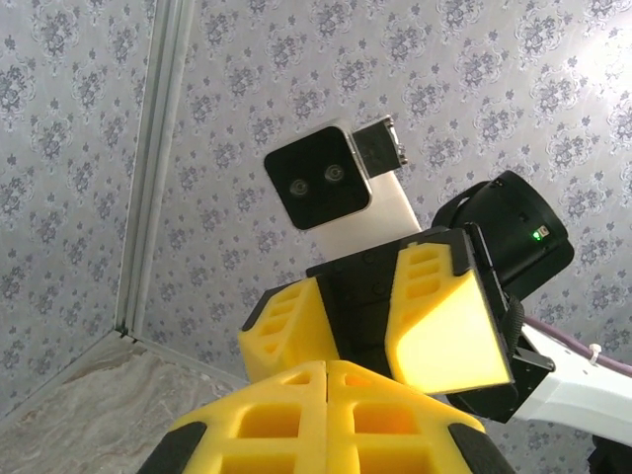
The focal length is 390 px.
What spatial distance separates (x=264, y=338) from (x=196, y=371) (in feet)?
2.381

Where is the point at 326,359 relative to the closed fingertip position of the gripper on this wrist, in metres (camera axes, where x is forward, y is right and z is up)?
(0.057, 0.001, -0.012)

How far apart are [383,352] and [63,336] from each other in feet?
2.308

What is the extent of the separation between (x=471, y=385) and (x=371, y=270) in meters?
0.077

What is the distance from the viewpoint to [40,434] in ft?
1.897

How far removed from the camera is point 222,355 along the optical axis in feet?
2.804

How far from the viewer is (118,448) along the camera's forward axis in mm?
595

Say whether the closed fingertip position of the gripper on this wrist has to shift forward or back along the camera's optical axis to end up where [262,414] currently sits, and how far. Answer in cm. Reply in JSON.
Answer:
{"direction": "back", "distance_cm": 2.1}

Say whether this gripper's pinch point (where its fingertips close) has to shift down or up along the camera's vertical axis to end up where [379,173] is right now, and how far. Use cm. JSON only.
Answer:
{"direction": "up", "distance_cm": 6.4}

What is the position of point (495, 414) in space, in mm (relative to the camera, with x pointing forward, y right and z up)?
(254, 115, -117)

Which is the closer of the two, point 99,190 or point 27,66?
point 27,66

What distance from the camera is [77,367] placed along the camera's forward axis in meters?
0.702

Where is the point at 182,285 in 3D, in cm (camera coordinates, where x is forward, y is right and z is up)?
(80.9, -29.0, -10.1)

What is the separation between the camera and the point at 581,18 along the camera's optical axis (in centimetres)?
51.7

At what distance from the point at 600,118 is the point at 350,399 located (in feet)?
2.162

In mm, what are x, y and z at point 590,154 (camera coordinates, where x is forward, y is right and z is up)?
(574, 403, 124)

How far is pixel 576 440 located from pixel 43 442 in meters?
0.927

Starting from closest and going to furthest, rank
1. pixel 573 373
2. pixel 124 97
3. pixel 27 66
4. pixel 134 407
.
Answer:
pixel 573 373
pixel 27 66
pixel 124 97
pixel 134 407

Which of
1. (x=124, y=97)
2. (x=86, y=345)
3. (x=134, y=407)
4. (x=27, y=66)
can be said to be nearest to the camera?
(x=27, y=66)

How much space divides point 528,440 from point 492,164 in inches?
22.16

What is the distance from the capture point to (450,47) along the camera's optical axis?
562 millimetres

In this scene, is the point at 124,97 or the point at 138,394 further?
the point at 138,394

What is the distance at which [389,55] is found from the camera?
583 millimetres

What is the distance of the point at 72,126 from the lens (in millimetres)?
524

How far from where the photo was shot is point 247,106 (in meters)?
0.653

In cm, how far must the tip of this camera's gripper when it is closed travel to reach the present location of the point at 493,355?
5.1
